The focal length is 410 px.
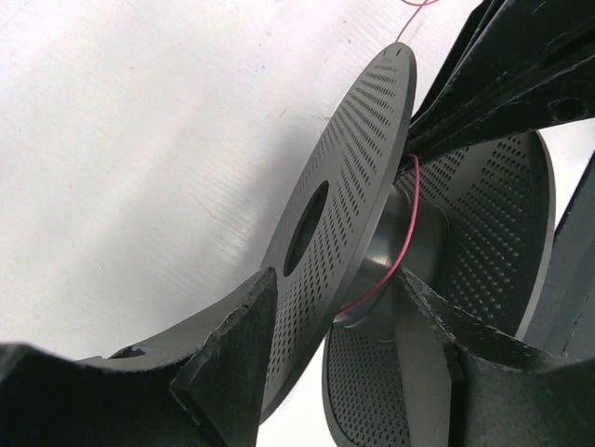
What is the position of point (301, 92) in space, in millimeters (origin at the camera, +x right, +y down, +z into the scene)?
(4, -102, 320)

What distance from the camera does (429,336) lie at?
0.085 meters

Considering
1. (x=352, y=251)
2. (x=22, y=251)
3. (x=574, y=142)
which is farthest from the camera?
(x=574, y=142)

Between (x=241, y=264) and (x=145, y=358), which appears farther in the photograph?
(x=241, y=264)

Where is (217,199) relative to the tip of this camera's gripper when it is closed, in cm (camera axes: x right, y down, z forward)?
(-7.2, -3.7, 15.4)

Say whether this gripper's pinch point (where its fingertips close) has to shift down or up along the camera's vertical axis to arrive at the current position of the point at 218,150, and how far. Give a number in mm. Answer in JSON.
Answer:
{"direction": "up", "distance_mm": 73}

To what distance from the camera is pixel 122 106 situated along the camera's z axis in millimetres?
293

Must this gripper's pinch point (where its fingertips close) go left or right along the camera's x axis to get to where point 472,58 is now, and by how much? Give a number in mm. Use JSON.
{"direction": "right", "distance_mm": 38}

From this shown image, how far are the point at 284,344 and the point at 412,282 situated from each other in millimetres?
50

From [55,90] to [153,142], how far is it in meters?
0.068

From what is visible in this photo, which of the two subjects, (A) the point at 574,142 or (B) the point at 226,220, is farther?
(A) the point at 574,142

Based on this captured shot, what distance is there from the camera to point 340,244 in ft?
0.432

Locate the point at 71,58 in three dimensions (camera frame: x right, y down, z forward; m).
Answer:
(-0.152, -0.111, 0.289)

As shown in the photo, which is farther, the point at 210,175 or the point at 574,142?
the point at 574,142

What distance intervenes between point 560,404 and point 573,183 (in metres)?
0.417

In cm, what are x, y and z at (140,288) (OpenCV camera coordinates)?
(-10.7, 4.4, 28.9)

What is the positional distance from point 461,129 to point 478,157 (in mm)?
70

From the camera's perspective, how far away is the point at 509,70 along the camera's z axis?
0.368 feet

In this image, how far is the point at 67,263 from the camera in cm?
28.1

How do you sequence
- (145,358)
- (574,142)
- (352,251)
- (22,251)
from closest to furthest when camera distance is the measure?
1. (145,358)
2. (352,251)
3. (22,251)
4. (574,142)

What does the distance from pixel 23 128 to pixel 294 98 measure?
0.182 m

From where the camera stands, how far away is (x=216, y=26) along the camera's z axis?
30.9cm

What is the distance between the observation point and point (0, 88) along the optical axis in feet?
0.917

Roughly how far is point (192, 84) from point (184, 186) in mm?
75

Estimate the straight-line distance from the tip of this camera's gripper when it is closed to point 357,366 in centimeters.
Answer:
7.3

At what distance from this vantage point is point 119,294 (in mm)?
286

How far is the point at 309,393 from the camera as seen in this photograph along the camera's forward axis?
1.006 ft
